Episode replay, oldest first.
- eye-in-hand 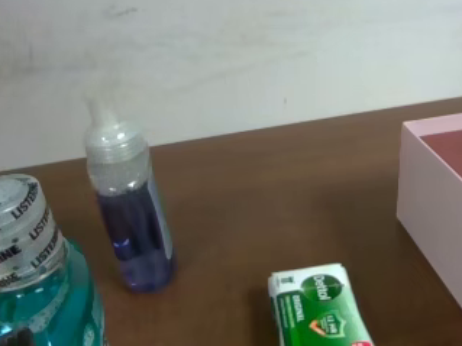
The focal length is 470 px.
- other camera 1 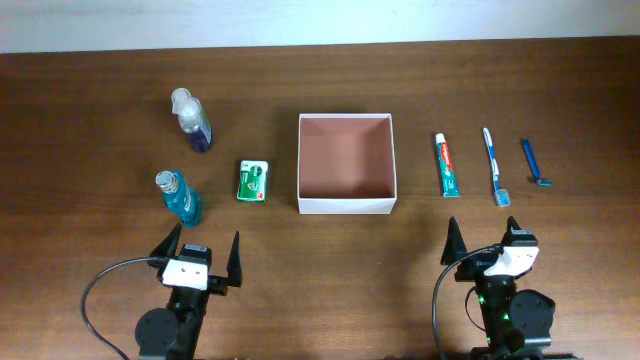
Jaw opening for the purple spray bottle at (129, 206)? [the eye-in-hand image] 4.2 cm
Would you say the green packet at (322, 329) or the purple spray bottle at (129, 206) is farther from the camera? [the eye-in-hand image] the purple spray bottle
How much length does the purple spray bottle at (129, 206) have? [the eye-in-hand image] 13.8 cm
